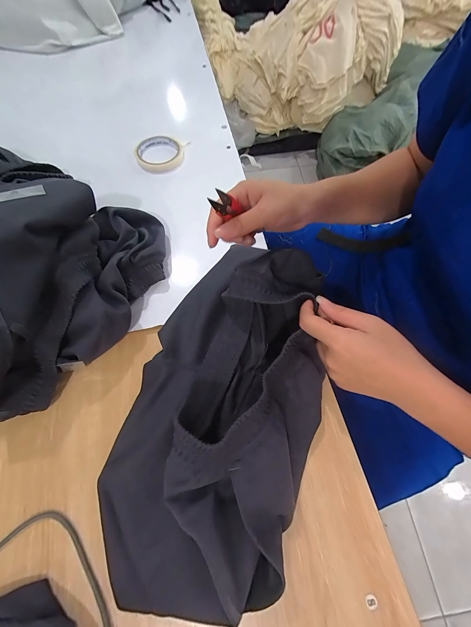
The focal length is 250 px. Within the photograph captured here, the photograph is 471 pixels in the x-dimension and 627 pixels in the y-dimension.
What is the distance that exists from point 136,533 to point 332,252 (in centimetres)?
44.6

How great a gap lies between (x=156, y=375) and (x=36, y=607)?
0.750ft

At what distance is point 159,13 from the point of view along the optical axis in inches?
27.92

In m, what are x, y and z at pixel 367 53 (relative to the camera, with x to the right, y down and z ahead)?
(0.660, -1.298, 1.137)

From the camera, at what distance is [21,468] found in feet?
1.034

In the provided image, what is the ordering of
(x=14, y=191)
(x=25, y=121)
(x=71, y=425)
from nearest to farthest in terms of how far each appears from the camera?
(x=14, y=191) < (x=71, y=425) < (x=25, y=121)

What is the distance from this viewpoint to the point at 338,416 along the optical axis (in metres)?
0.318

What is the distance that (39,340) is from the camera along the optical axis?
0.298 m

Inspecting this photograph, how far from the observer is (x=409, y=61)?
1315mm

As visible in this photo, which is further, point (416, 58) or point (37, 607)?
point (416, 58)

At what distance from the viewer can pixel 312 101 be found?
123.6cm

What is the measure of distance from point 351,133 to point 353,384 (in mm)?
1396

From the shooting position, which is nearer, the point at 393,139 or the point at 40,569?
the point at 40,569

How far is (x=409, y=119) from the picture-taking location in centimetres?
109.4

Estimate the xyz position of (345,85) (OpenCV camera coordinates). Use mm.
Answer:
(565, -1170, 1188)

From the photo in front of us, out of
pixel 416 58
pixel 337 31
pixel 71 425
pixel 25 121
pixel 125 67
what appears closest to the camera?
pixel 71 425

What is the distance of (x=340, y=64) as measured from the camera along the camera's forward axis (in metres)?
1.090

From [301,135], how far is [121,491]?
1841 mm

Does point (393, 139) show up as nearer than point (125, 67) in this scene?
No

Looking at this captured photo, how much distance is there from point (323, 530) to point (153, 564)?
0.175 meters

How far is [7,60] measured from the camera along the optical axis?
0.684 metres

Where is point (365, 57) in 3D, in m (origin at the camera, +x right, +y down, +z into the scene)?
(0.658, -1.291, 1.153)

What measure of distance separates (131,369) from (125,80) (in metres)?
1.028
